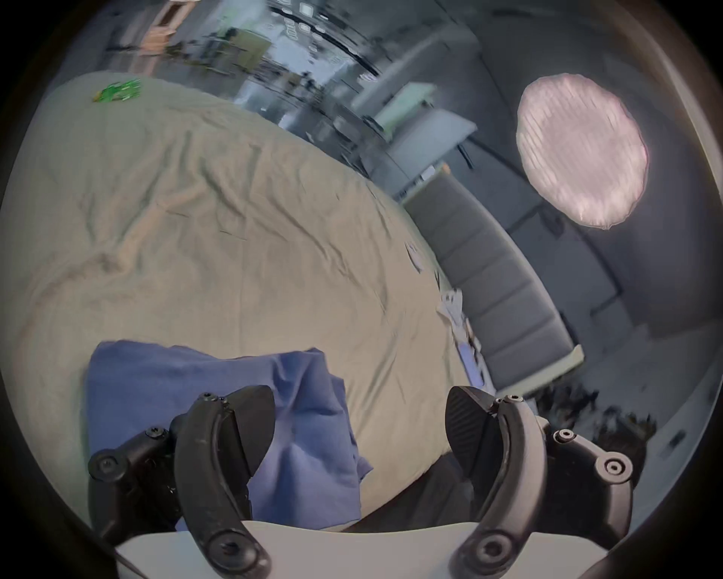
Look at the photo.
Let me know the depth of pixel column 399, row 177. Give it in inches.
The estimated depth of pixel column 399, row 177 from the camera is 112.7 inches.
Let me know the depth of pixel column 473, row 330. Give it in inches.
The estimated depth of pixel column 473, row 330 from the camera is 31.8 inches.
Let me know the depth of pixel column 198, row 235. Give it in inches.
The estimated depth of pixel column 198, row 235 from the camera is 8.5 inches.
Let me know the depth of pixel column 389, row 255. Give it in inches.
The estimated depth of pixel column 389, row 255 from the camera is 25.3 inches.
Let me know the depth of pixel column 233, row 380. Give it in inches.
The estimated depth of pixel column 233, row 380 from the camera is 6.3 inches.
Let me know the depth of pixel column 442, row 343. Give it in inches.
The estimated depth of pixel column 442, row 343 from the camera is 22.4 inches.
